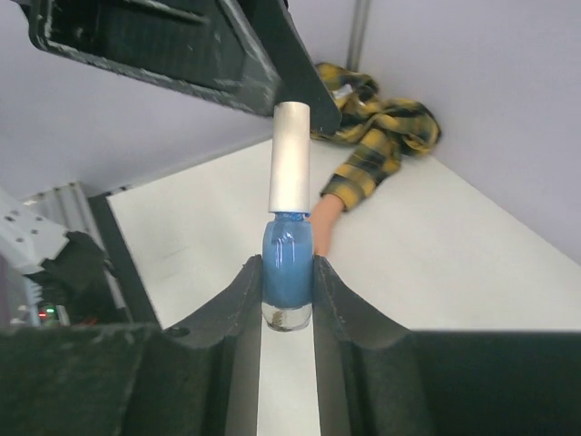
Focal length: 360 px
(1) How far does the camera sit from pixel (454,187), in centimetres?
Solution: Maybe 78.8 centimetres.
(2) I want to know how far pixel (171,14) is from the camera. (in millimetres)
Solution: It's 118 millimetres away.
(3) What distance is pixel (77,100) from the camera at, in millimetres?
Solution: 650 millimetres from the camera.
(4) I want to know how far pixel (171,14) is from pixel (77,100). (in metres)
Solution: Estimated: 0.658 metres.
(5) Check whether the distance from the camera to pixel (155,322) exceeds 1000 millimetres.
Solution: no
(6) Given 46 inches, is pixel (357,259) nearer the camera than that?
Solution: yes
